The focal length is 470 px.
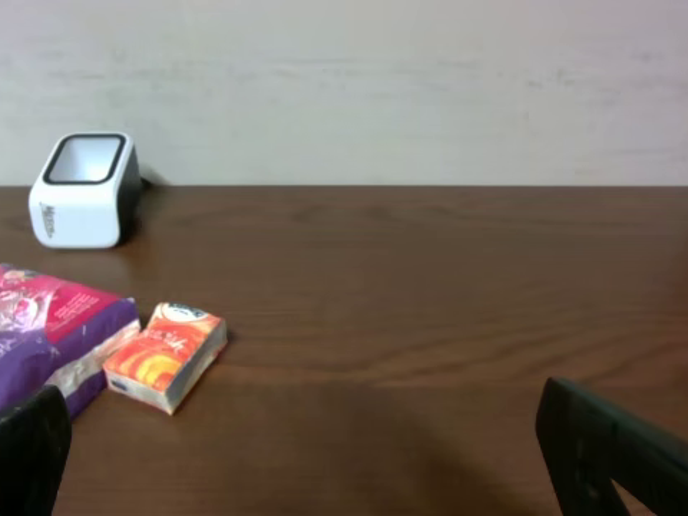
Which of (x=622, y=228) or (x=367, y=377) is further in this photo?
(x=622, y=228)

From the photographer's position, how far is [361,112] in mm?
556

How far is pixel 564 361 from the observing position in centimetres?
34.7

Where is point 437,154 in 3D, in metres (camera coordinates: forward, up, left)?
(0.591, 0.129, -0.115)

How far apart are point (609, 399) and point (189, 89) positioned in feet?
1.63

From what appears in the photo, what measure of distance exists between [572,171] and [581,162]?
14mm

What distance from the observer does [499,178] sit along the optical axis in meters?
0.62

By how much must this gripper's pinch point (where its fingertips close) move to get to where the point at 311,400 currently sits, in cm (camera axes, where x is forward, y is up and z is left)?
(20.8, -5.8, 1.1)

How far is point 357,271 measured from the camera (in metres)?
0.43

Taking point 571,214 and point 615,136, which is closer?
point 571,214

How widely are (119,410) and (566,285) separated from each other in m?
0.38

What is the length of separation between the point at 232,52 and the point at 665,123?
520mm

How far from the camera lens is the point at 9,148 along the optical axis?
53.7 cm

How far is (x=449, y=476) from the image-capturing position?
263 mm

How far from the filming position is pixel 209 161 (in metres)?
0.57

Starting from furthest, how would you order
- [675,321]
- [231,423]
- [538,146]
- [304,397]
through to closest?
[538,146] → [675,321] → [304,397] → [231,423]

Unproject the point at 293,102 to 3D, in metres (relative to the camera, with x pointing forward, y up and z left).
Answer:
(0.543, 0.183, 0.061)

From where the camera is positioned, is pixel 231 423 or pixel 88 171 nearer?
pixel 231 423

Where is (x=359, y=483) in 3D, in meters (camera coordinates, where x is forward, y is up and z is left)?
(0.255, -0.123, -0.008)

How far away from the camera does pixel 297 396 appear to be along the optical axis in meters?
0.30

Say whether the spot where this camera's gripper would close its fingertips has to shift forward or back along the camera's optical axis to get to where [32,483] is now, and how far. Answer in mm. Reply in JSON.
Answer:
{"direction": "back", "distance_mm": 18}

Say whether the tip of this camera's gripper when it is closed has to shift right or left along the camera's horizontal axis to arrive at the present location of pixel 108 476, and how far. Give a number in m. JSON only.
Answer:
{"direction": "left", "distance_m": 0.121}

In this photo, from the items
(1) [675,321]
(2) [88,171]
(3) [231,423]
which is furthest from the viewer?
(2) [88,171]

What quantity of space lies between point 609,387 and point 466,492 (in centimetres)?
13.9

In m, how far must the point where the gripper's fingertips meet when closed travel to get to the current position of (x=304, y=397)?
0.22

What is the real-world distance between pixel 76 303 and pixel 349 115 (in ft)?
1.25

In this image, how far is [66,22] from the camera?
0.47 m
